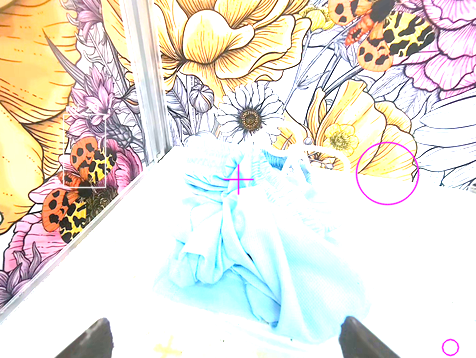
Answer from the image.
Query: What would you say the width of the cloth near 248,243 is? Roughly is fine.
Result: About 196 mm.
